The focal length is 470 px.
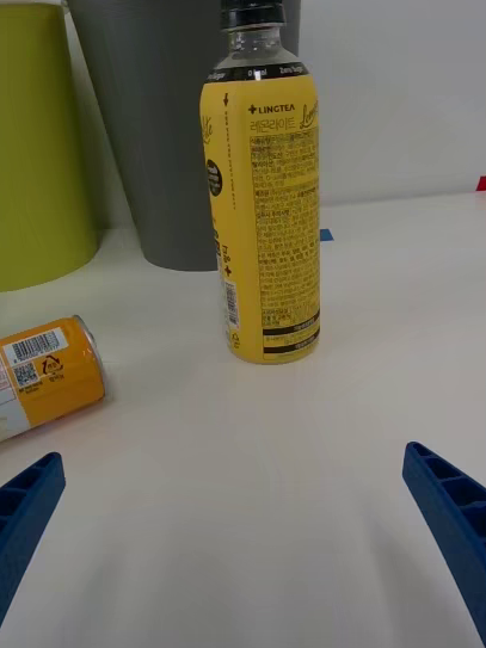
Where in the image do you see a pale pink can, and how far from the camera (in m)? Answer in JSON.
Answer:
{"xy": [23, 383], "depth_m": 0.236}

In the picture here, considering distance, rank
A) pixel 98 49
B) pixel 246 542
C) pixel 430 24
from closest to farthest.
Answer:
pixel 246 542 < pixel 98 49 < pixel 430 24

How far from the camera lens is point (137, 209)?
438 mm

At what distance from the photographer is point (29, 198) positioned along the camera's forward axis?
1.346 ft

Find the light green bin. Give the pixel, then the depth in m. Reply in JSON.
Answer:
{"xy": [16, 144], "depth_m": 0.386}

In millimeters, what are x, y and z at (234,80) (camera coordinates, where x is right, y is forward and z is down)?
(-4, 221, -115)

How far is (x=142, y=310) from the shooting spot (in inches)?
14.97

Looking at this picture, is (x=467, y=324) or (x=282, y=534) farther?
(x=467, y=324)

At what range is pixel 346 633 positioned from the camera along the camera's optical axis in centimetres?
15.8

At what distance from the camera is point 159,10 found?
1.045 feet

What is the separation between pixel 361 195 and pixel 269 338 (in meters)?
0.373

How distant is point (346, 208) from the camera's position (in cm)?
57.6

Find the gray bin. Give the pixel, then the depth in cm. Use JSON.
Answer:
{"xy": [165, 109], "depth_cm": 36.0}

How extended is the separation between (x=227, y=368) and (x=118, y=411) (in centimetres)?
7.3

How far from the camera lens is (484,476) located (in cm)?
21.1

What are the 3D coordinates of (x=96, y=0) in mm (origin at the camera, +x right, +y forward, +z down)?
(-104, 328, -230)

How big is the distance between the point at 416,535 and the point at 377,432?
60mm

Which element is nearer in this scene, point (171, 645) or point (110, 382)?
point (171, 645)

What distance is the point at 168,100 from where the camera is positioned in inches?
14.01

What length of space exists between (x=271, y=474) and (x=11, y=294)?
32.6 cm

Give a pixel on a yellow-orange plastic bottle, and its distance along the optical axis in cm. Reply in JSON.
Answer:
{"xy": [264, 170], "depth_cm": 23.5}
